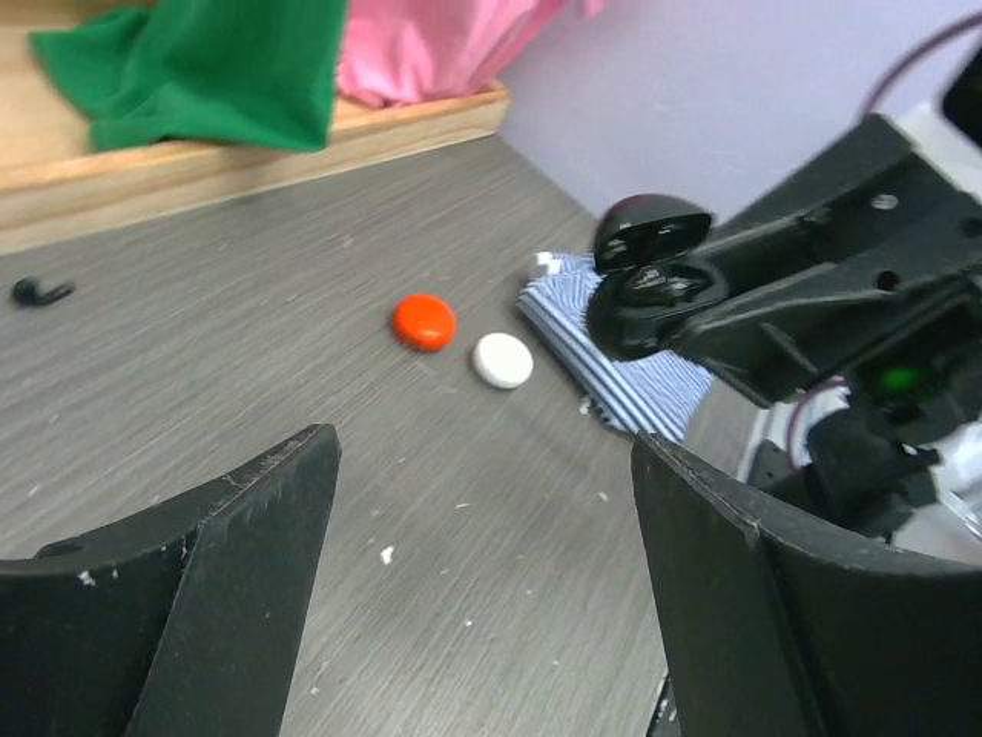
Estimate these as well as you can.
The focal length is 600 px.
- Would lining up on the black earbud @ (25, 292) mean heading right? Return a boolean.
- False
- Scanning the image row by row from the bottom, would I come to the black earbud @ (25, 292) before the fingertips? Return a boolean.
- False
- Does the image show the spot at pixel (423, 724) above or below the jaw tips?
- Below
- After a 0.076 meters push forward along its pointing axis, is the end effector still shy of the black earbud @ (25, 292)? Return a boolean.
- True
